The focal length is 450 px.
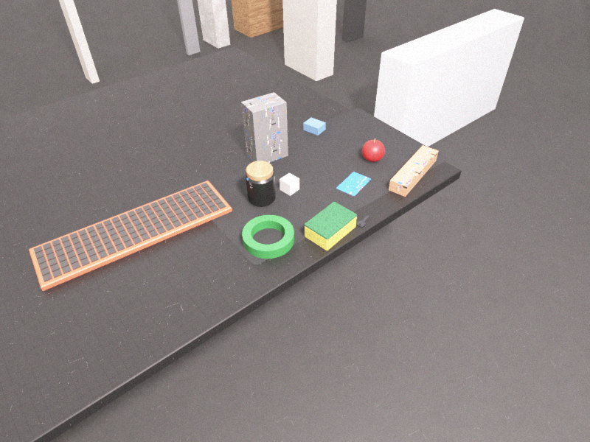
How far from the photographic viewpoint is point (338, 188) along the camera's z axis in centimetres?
115.4

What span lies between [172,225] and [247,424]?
66.4cm

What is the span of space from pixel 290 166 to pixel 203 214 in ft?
0.96

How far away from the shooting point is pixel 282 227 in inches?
40.41

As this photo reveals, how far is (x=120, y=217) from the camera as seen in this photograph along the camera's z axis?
105.8 centimetres

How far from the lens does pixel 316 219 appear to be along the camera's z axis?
1.01 metres

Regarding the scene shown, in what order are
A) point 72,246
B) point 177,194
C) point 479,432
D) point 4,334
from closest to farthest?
point 4,334, point 72,246, point 177,194, point 479,432

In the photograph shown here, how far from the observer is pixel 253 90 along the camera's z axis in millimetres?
1549

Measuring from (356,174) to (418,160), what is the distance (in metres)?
0.17

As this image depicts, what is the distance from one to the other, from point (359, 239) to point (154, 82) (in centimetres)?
101.5

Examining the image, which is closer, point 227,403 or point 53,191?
point 53,191

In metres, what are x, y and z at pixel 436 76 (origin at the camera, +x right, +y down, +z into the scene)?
(0.642, -0.655, 2.052)

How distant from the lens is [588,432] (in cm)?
128.9

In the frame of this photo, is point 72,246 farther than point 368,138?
No

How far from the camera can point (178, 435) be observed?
1.30 m

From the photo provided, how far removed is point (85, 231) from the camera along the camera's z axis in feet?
3.36

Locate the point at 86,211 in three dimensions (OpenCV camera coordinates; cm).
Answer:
(-50.8, -2.2, 110.1)

